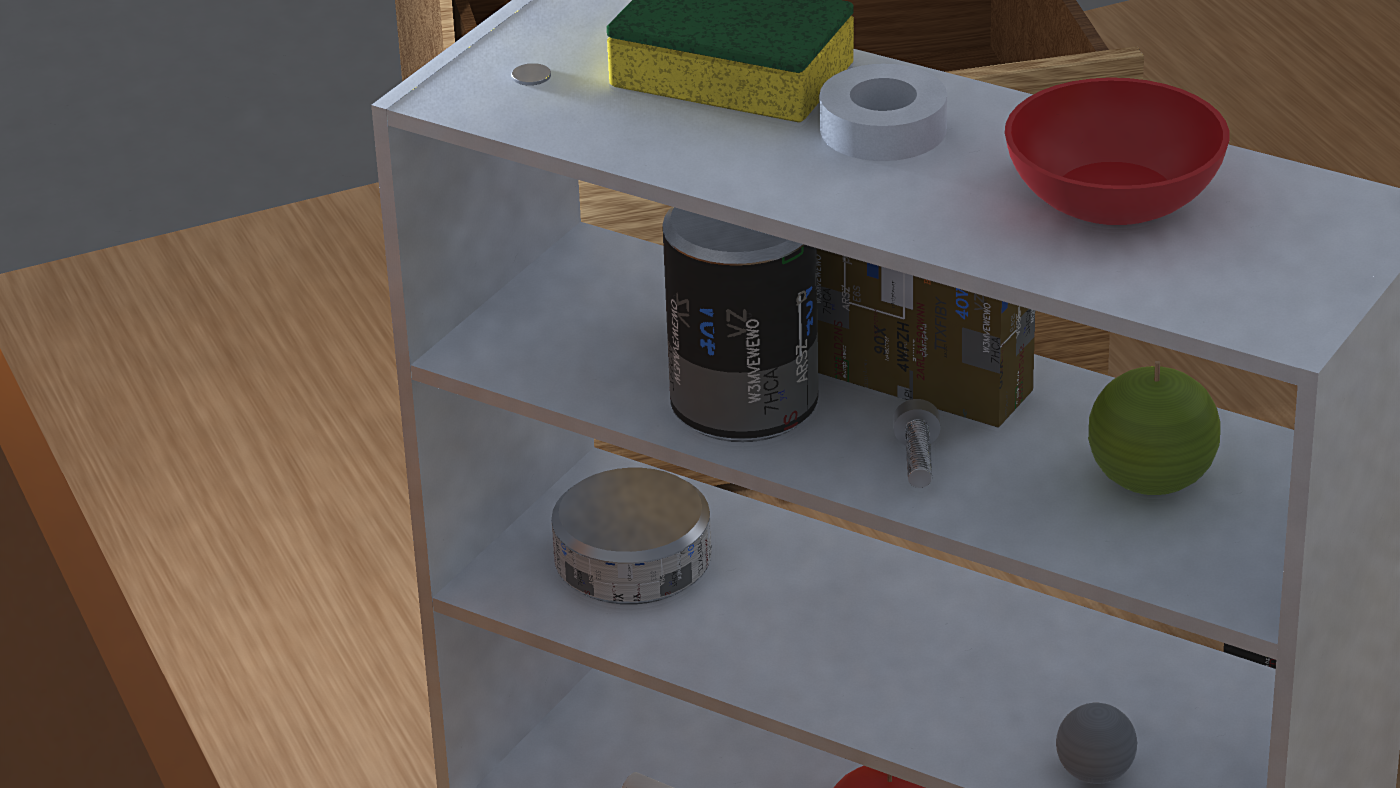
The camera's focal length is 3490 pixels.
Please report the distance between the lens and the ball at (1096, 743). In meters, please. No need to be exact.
1.7 m from the camera.
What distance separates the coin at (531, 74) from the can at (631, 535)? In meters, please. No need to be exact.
Close to 0.3 m.
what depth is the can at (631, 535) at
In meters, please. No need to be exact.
Around 1.8 m.
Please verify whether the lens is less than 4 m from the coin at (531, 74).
yes
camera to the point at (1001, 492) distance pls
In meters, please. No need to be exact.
It's roughly 1.7 m from the lens.
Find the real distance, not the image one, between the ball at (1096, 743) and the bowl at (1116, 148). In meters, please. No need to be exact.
~0.3 m
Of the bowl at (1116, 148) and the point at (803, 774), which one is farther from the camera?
Looks like the point at (803, 774).
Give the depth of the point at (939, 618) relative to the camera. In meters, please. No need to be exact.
Estimated at 1.8 m.
